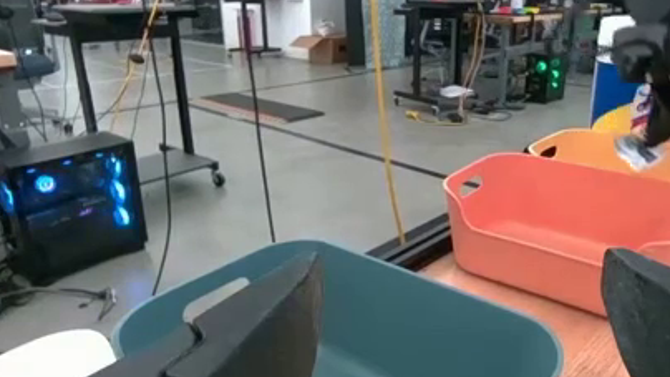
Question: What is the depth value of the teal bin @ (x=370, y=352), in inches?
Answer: 13.8 in

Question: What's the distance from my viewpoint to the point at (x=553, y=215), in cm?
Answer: 53.0 cm

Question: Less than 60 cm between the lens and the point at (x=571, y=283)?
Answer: Yes

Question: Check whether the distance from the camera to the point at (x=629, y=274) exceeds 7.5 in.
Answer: No

